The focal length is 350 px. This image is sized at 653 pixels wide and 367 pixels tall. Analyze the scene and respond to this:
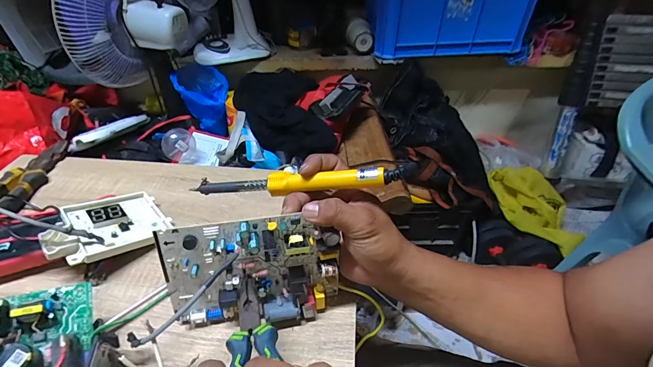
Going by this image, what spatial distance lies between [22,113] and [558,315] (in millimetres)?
1194

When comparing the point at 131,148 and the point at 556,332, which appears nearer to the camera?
the point at 556,332

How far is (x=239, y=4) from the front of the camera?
1.089 metres

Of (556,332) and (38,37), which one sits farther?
(38,37)

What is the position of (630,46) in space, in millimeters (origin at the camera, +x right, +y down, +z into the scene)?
(1036, -469, 1255)

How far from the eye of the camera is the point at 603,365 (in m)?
0.363

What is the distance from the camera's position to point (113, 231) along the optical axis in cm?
41.2

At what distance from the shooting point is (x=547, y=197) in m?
1.355

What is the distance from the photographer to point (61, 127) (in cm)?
100.7

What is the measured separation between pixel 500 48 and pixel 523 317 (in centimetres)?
114.1

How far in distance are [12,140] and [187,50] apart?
589 mm

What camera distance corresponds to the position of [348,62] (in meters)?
1.249

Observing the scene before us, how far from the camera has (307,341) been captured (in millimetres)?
354

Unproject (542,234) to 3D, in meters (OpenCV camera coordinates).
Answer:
(0.721, 0.172, 1.221)

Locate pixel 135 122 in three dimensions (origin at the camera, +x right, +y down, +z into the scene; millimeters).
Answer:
(-624, -197, 1093)

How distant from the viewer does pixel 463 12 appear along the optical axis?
1.259 m

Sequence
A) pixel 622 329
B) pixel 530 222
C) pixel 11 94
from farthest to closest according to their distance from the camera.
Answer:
pixel 530 222, pixel 11 94, pixel 622 329

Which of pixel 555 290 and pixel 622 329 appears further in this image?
pixel 555 290

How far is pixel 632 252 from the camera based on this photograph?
333mm

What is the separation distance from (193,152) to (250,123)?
210 mm

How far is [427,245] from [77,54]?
4.015 feet

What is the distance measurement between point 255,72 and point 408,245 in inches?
39.45

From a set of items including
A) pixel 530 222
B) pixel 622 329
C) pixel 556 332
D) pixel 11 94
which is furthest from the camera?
pixel 530 222
